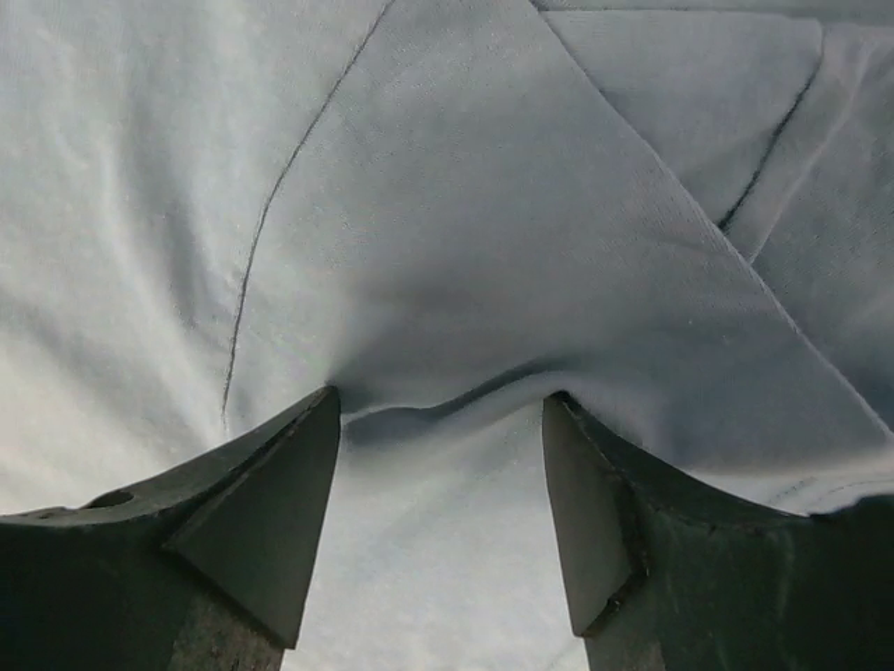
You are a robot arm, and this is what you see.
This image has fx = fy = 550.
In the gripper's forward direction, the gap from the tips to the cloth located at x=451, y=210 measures 0.7 inches.
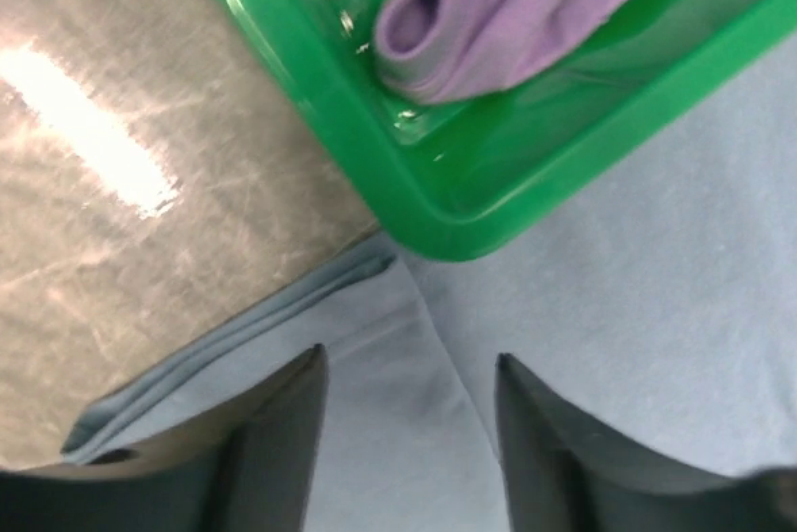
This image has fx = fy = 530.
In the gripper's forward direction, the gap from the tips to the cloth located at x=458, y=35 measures 2.3 inches.
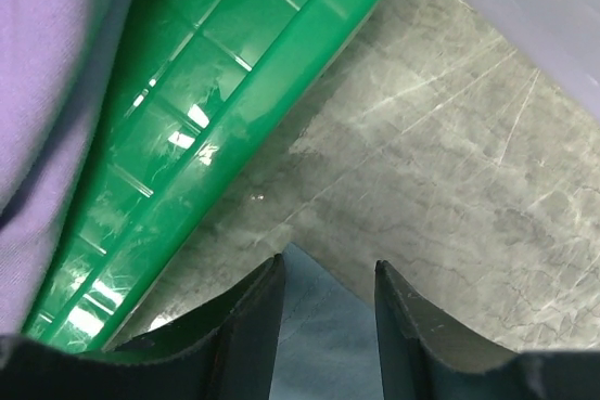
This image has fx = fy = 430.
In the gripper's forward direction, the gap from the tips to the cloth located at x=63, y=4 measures 1.0 inches.
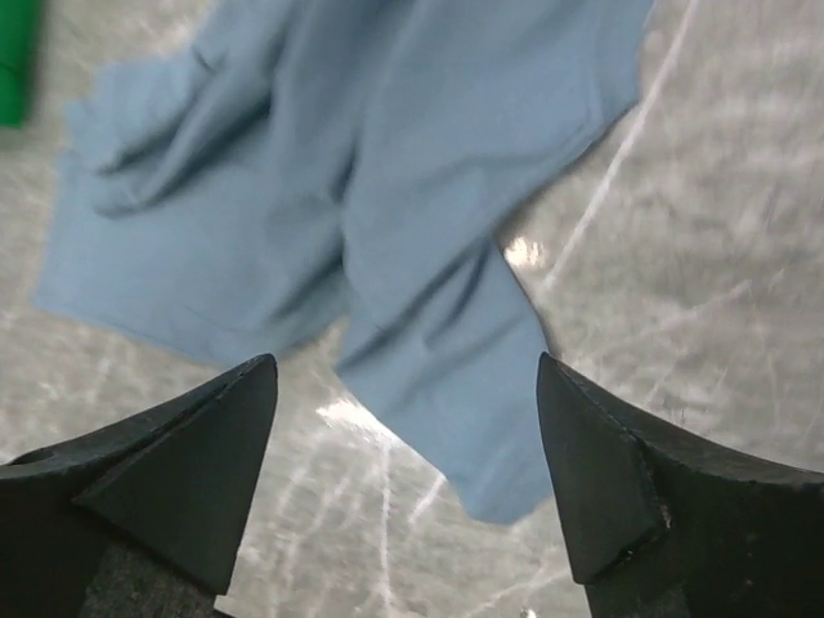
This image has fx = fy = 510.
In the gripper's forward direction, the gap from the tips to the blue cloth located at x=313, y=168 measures 6.5 inches.
